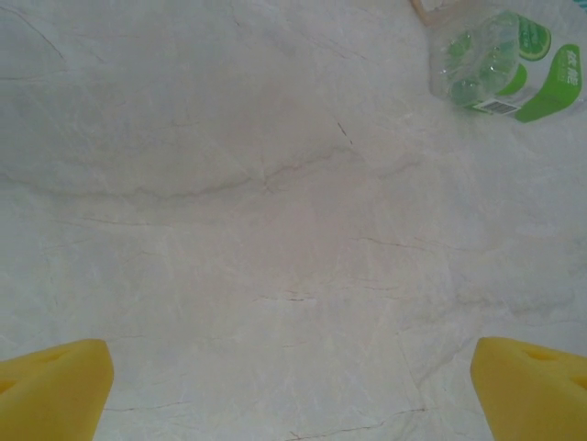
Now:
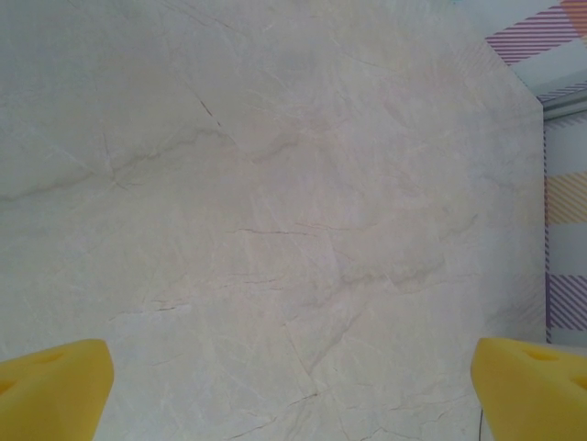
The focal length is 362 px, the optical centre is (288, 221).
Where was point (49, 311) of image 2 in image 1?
[211, 286]
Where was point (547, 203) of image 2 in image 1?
out of view
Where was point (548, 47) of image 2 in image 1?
out of view
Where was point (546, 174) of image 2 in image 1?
out of view
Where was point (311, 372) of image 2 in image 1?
[420, 386]
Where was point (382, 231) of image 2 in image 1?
[502, 257]
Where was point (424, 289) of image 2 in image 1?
[547, 325]
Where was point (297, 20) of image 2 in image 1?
[426, 50]
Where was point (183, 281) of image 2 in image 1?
[312, 278]
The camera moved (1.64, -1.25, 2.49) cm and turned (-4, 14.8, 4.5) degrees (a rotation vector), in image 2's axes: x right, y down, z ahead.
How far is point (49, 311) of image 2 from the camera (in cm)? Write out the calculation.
Match in image 1: (211, 286)
Lens distortion: small
Corrected for the turn = (211, 286) rotated by (4, -14.8, -4.5) degrees = (112, 275)
Shift in x = 112 - 49 = 63 px
Pixels from centre = 112 - 288 = -176 px
Depth = (focal length * move right - pixels from centre * move ahead) / shift = (362 * 1.64 - (-176) * 2.49) / 63 = (593.68 - (-438.24)) / 63 = 1031.92 / 63 = 16.4 cm
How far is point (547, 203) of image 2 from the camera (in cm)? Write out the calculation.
Match in image 1: out of view, so can't triangulate
Estimated depth ~ 63.8 cm
